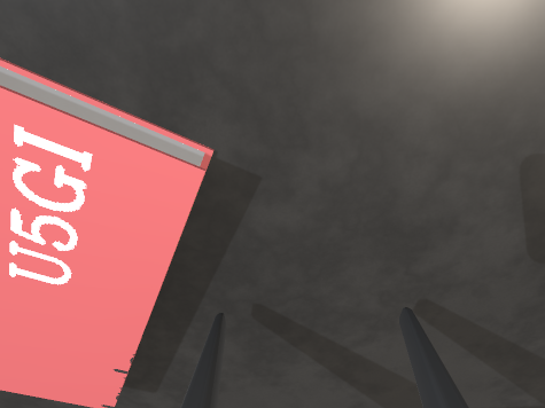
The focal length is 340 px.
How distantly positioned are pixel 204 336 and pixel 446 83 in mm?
126

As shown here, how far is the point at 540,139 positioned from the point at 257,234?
8.8cm

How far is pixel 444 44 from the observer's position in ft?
0.27

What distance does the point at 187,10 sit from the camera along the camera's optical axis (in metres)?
0.08

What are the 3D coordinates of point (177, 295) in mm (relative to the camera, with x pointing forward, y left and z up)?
(129, 35, -35)

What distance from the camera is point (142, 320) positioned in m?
0.12

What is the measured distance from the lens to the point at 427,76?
0.09m

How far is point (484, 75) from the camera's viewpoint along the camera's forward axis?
0.278ft

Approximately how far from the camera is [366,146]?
0.314 ft

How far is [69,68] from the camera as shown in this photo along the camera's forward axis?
0.09 metres

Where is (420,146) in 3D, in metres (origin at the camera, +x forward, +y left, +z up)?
(0.095, -0.042, 0.016)

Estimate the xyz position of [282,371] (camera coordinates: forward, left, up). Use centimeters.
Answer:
(15.4, -0.5, -7.9)

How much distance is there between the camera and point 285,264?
119 millimetres

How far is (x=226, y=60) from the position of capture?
0.09 metres
